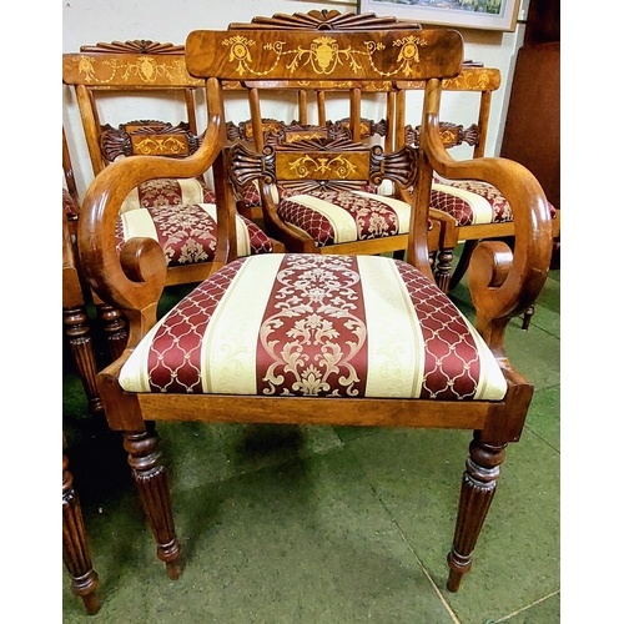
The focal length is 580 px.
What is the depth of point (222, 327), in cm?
79.3
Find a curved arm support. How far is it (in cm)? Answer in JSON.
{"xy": [493, 260], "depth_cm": 76.6}
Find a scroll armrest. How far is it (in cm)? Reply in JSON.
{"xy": [137, 255], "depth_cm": 78.9}
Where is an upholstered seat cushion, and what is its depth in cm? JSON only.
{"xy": [315, 336], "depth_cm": 77.4}
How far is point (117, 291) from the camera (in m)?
0.768
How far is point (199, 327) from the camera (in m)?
0.796
